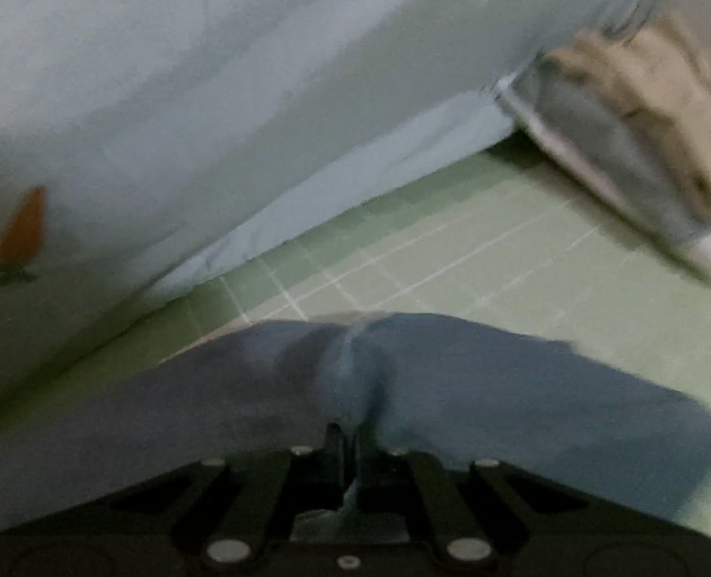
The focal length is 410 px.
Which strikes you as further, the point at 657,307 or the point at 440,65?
the point at 440,65

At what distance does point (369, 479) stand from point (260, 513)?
3.5cm

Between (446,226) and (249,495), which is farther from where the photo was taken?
(446,226)

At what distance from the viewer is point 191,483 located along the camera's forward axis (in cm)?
7.3

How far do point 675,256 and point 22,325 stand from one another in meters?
0.540

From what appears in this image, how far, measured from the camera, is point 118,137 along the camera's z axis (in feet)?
0.617

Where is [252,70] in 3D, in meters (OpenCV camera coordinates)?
(-0.060, -0.132, 0.214)

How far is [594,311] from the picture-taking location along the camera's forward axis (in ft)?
0.866

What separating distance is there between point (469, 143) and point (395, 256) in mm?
168

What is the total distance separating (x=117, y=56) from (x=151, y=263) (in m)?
0.156

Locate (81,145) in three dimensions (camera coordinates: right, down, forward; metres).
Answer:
(-0.146, -0.082, 0.175)

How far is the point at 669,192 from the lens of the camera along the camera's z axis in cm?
26.6

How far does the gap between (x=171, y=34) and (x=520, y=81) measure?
0.345m

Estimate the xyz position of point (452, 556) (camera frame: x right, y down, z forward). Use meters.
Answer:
(0.014, 0.039, 0.049)

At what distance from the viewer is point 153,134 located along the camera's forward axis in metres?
0.202

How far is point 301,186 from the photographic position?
0.328 metres

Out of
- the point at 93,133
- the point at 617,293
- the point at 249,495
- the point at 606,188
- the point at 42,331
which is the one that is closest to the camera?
the point at 249,495

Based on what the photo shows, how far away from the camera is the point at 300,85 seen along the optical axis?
0.803ft

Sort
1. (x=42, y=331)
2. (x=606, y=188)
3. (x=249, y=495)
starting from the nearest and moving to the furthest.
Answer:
(x=249, y=495) → (x=42, y=331) → (x=606, y=188)

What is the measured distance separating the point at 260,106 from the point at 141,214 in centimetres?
10.2

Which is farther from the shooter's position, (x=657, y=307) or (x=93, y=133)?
(x=657, y=307)

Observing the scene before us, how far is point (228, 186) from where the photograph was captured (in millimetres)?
272

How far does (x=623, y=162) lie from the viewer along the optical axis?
29.5cm
